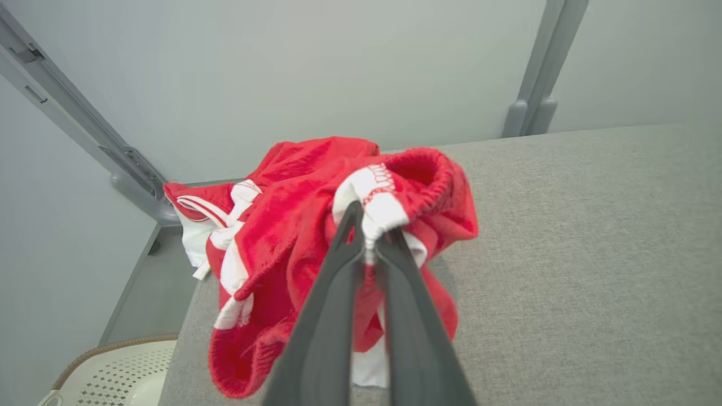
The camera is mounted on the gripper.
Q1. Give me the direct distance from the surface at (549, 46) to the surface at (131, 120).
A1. 936 millimetres

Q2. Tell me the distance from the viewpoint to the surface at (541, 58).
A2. 539 millimetres

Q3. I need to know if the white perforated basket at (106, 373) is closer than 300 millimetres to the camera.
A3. no

